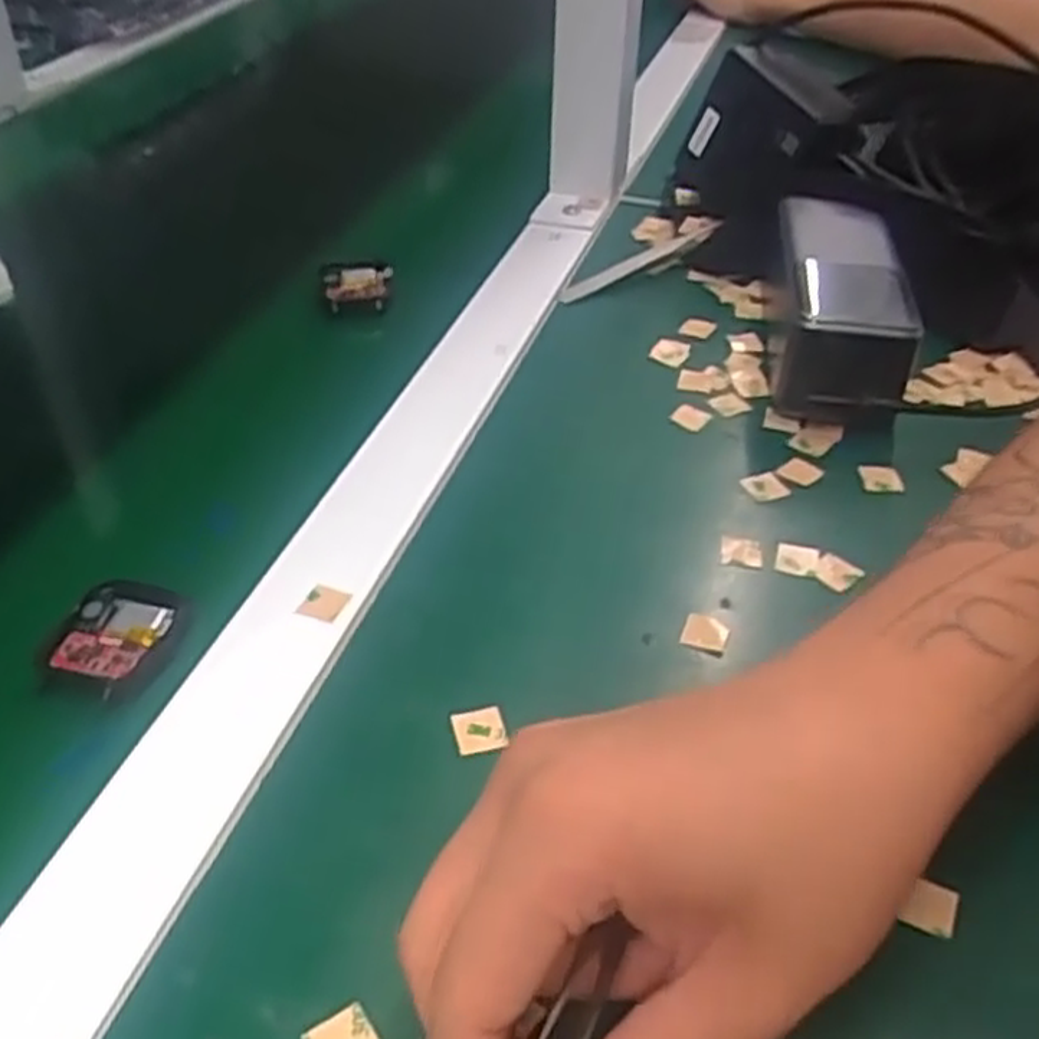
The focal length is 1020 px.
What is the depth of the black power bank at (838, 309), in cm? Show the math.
Endpoints: (836, 201), (836, 422)
True size ≈ 10.0 cm
Size in pixels = 422 - 201 = 221 px
Depth = focal length · true size / size in pixels = 1020 · 10.0 / 221 = 46.2 cm
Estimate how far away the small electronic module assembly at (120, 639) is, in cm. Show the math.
Endpoints: (48, 667), (176, 601)
True size ≈ 4.8 cm
Size in pixels = √((176 - 48)² + (667 - 601)²) = 144 px
Depth = focal length · true size / size in pixels = 1020 · 4.8 / 144 = 34.0 cm
